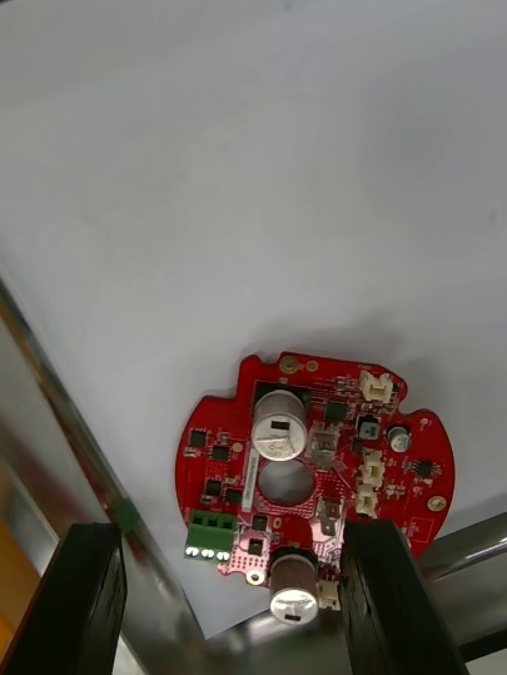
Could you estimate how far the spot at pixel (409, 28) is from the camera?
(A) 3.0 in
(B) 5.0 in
B
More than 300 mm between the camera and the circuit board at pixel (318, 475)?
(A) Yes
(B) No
B
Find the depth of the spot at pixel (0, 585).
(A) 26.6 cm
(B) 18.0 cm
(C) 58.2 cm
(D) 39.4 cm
B
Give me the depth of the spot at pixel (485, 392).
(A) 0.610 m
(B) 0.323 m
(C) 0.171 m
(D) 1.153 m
C
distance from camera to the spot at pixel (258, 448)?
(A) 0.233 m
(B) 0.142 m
B
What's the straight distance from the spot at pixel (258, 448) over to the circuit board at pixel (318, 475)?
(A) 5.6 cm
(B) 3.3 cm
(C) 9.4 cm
B
